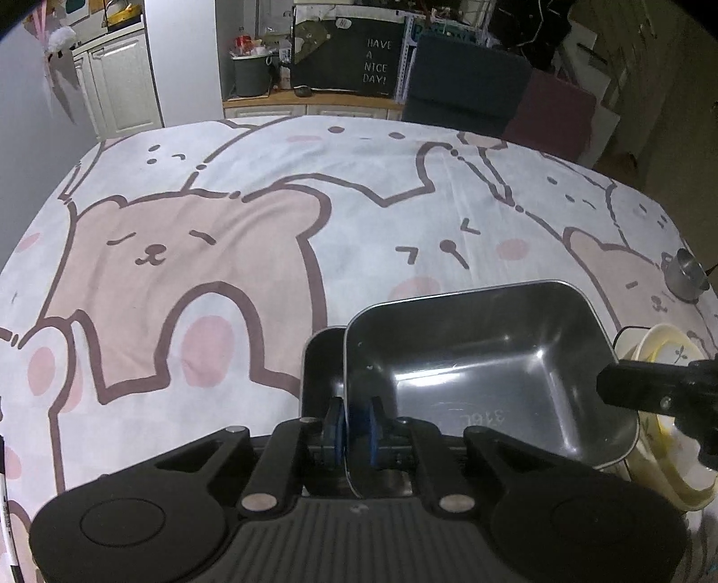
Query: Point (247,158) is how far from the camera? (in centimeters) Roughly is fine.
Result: 37 centimeters.
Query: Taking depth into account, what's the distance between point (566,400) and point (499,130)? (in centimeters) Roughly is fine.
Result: 116 centimeters.
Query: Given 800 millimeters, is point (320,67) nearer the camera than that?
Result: No.
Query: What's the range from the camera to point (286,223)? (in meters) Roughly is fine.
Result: 0.31 meters.
